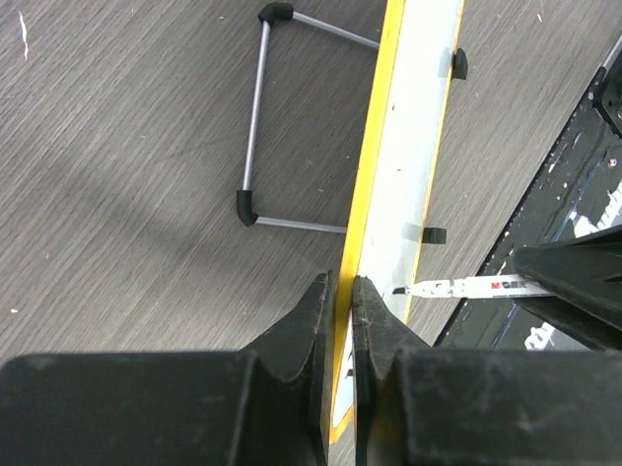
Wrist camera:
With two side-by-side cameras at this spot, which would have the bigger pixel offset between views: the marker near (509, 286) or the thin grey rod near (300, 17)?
the marker

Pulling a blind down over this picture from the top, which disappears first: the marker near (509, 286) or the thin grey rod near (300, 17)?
the thin grey rod

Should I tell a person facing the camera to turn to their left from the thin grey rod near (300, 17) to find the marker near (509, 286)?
yes

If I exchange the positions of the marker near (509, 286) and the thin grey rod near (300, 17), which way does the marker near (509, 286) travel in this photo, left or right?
left

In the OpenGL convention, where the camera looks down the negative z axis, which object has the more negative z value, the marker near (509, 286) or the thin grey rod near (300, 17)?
the thin grey rod

